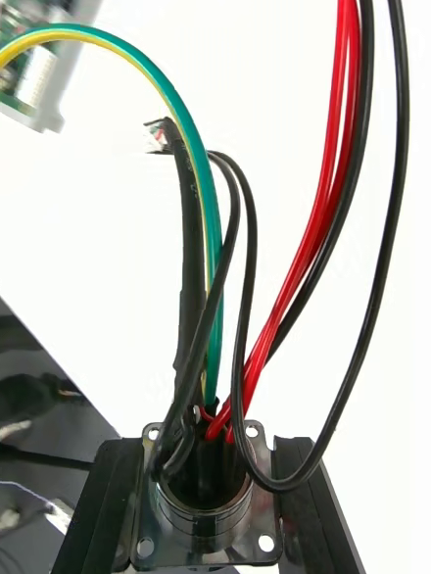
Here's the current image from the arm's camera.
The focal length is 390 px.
Camera-to-flanged socket at pixel (202,514) range?
=> That's 0.084 meters.
Camera-to-surface at (391,441) range?
=> That's 0.307 meters.
Camera-to-surface at (391,328) range?
=> That's 0.314 meters.
Camera-to-surface at (385,338) range?
=> That's 0.316 meters.
Camera-to-surface at (382,541) range?
=> That's 0.304 meters.
Camera-to-surface at (314,7) range?
=> That's 0.324 meters.
Could you work out the distance between the surface at (314,7) and the flanged socket at pixel (202,514)?
=> Estimated: 0.389 meters.
Along the viewing direction, how far away is the surface at (267,399)?
=> Approximately 0.349 meters.
